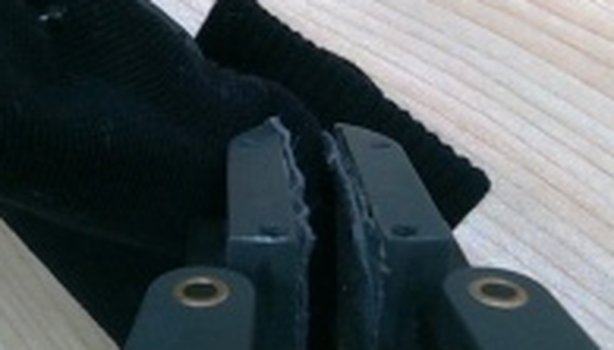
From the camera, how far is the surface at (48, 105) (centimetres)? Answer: It's about 9 centimetres away.
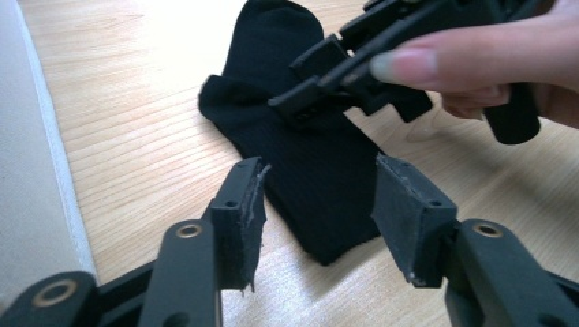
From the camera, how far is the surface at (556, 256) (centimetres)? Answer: It's about 15 centimetres away.
